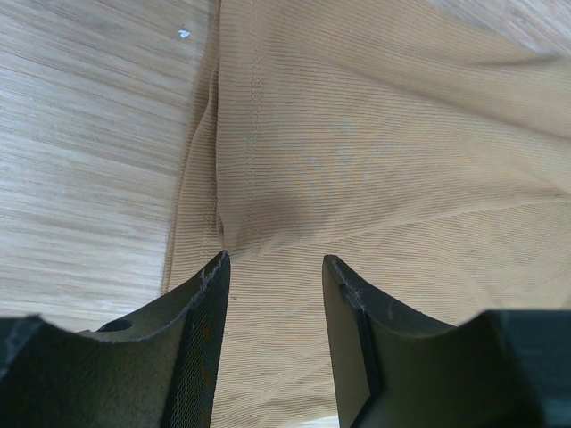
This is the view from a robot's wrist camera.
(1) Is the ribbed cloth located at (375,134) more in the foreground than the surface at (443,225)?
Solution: Yes
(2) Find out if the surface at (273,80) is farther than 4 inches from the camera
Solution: Yes
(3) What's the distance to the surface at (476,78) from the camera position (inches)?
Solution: Estimated at 7.2 inches.
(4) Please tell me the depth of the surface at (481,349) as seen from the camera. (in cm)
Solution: Around 3.8 centimeters.
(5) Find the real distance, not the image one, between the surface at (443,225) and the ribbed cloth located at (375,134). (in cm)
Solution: About 8.2 centimeters, straight-line.
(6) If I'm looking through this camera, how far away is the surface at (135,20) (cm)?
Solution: The surface at (135,20) sits about 12.7 centimeters away.
